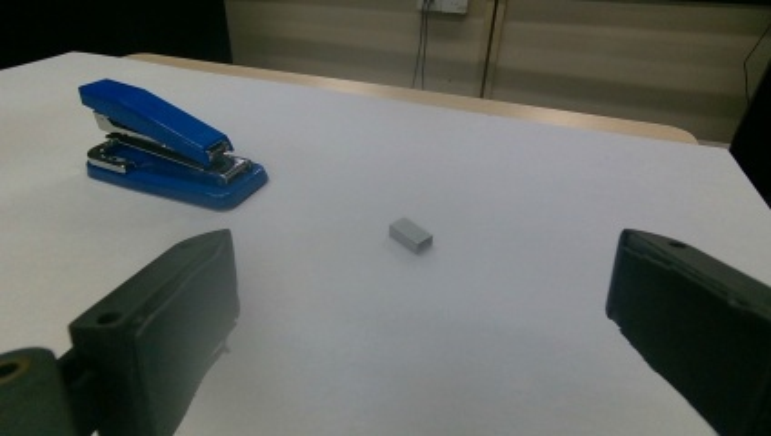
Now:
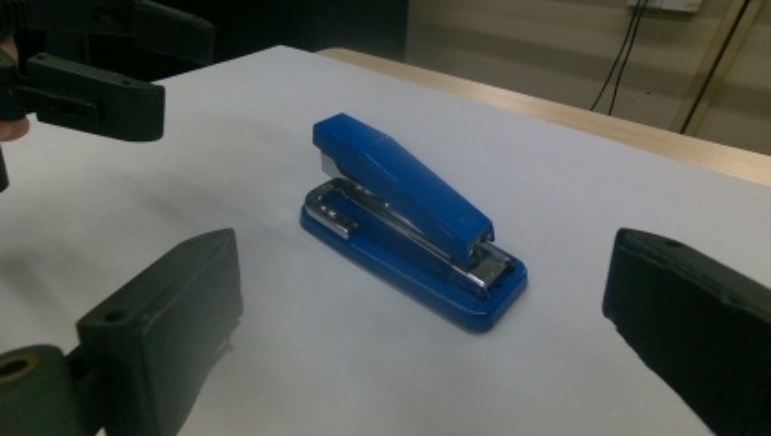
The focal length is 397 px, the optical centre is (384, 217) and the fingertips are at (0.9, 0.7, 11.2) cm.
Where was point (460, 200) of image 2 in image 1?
[200, 123]
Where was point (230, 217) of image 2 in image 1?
[15, 181]
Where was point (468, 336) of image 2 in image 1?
[217, 214]
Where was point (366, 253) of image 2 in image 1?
[142, 180]
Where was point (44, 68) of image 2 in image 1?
out of view
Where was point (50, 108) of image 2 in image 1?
out of view
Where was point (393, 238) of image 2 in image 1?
[165, 166]
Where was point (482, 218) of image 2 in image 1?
[217, 133]
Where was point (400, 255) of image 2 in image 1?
[169, 175]
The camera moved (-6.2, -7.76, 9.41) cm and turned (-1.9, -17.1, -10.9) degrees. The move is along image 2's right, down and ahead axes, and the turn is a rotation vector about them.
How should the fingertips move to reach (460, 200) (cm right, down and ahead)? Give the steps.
In image 1: (200, 123)
Lens distortion: small
With the camera's turn undone = (200, 123) rotated by (1.9, 17.1, 10.9) degrees = (348, 97)
Disparity in x = 348 − 460 = -112 px
Pixels from centre = 348 − 384 = -36 px
Depth = (focal length × move right − pixels from centre × move ahead) ÷ disparity = (397 × (-6.2) − (-36) × 9.41) ÷ (-112) = (-2461.4 − (-338.76)) ÷ (-112) = -2122.64 ÷ (-112) = 19.0 cm
Right of the camera = (x − centre x) × depth ÷ focal length = (460 − 384) × 19.0 ÷ 397 = 3.6 cm
Down from the camera = (y − centre y) × depth ÷ focal length = (200 − 217) × 19.0 ÷ 397 = -0.8 cm
Offset = (right, down, depth) − fingertips = (3.6, -0.8, 19.0) − (0.9, 0.7, 11.2) = (2.7, -1.5, 7.8) cm
If I closed now, would that point be between the fingertips? no
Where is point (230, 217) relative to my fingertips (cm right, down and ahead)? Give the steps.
In image 1: (15, 181)
Lens distortion: small
With the camera's turn undone = (15, 181) rotated by (1.9, 17.1, 10.9) degrees = (202, 129)
Disparity in y = 129 − 217 = -88 px
Pixels from centre = 129 − 217 = -88 px
Depth = (focal length × move down − pixels from centre × move ahead) ÷ disparity = (397 × (-7.76) − (-88) × 9.41) ÷ (-88) = (-3080.72 − (-828.08)) ÷ (-88) = -2252.64 ÷ (-88) = 25.6 cm
Right of the camera = (x − centre x) × depth ÷ focal length = (230 − 384) × 25.6 ÷ 397 = -9.9 cm
Down from the camera = (y − centre y) × depth ÷ focal length = (217 − 217) × 25.6 ÷ 397 = 0.0 cm
Offset = (right, down, depth) − fingertips = (-9.9, 0.0, 25.6) − (0.9, 0.7, 11.2) = (-10.8, -0.7, 14.4) cm
If I closed now, would that point be between the fingertips? no
